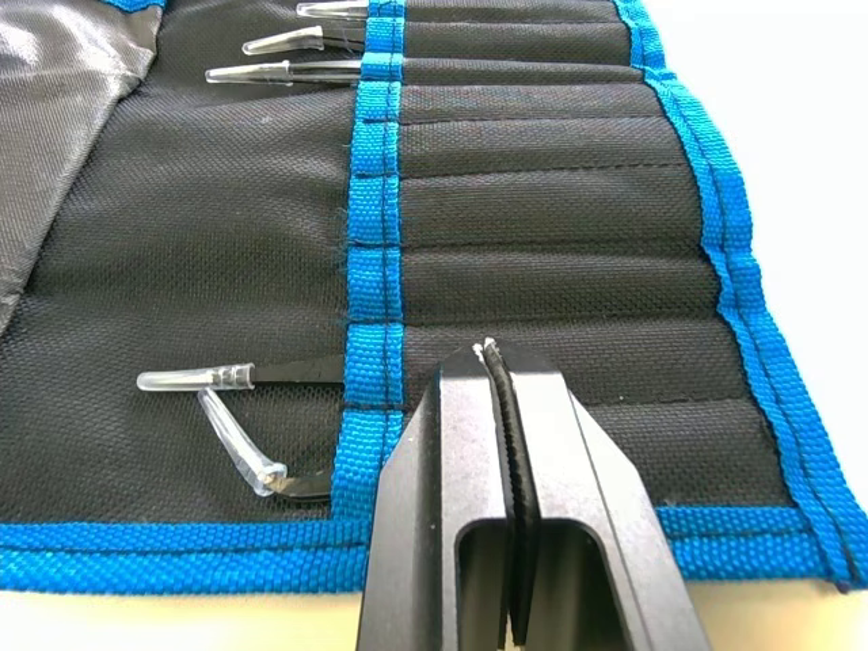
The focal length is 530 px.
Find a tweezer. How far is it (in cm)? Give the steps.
Position in the image: (318, 37)
Edges: (245, 42), (363, 37)
Size in the image = √((363 − 245)² + (42 − 37)²) = 118 px
True size ≈ 3.6 cm
Distance = focal length × true size ÷ size in the image = 530 × 3.6 ÷ 118 = 16.2 cm
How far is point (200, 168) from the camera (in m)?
0.140
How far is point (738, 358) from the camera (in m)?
0.099
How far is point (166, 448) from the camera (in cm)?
9.8
